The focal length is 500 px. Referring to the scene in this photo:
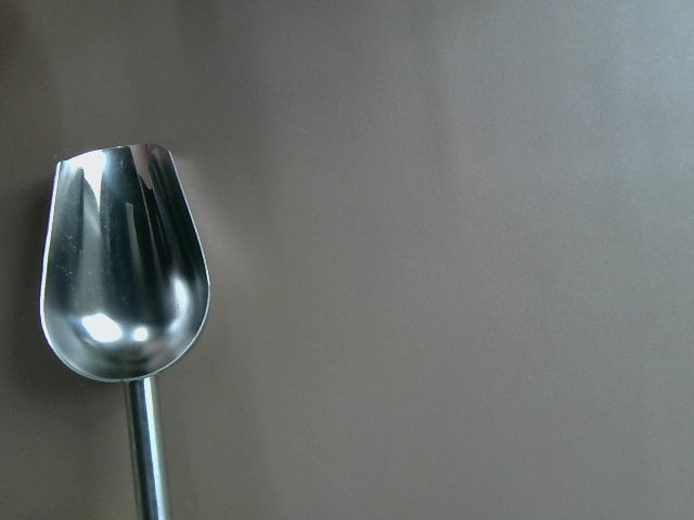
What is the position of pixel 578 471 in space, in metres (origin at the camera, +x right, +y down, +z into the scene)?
(0.160, 0.149, 0.349)

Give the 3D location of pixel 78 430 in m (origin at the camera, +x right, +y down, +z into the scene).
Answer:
(-0.177, 0.113, 0.329)

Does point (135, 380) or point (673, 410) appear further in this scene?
point (673, 410)

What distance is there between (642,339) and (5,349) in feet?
1.41

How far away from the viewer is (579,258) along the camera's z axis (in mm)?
344

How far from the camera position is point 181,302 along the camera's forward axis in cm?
30.3

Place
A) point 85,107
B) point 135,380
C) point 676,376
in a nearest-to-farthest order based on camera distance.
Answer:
point 135,380
point 85,107
point 676,376

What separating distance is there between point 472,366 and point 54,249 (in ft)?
0.90

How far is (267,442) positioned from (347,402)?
0.197ft

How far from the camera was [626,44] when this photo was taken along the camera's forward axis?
1.120ft

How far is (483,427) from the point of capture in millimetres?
344

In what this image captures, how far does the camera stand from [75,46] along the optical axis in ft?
1.06

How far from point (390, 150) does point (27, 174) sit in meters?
0.24

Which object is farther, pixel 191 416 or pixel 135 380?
pixel 191 416

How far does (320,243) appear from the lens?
0.33m

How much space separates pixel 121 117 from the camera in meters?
0.33

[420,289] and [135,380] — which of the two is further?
[420,289]

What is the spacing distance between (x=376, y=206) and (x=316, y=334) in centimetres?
9.5

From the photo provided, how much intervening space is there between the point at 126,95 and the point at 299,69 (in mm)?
114

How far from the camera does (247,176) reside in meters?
0.33

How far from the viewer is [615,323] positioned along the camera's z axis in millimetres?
347

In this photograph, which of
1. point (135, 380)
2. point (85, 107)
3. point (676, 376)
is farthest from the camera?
point (676, 376)

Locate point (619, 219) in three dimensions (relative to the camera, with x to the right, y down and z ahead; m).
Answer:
(0.187, -0.027, 0.345)
